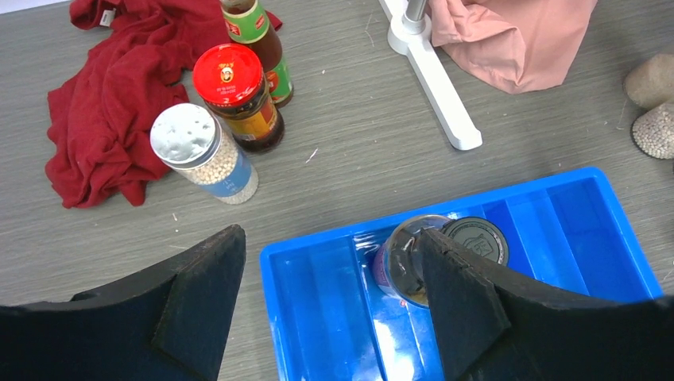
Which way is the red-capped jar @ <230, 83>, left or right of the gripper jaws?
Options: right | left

left

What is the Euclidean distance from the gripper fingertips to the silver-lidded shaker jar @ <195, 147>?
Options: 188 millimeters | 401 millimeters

188 millimeters

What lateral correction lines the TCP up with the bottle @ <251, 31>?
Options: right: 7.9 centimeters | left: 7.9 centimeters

left: 7.9 centimeters

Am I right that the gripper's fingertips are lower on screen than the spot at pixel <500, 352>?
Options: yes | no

no

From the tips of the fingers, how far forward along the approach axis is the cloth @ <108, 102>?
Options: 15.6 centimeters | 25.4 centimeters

25.4 centimeters

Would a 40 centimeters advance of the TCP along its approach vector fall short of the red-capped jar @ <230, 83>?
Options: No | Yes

No

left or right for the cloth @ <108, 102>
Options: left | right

left

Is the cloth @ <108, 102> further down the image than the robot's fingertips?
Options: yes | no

no

